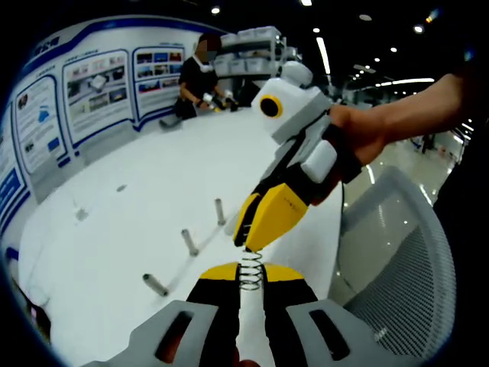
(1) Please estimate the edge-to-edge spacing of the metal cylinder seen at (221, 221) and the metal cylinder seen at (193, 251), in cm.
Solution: 7.1 cm
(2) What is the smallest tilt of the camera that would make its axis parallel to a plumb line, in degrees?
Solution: 56 deg
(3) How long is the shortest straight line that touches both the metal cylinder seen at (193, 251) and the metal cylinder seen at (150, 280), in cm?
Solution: 7.3 cm
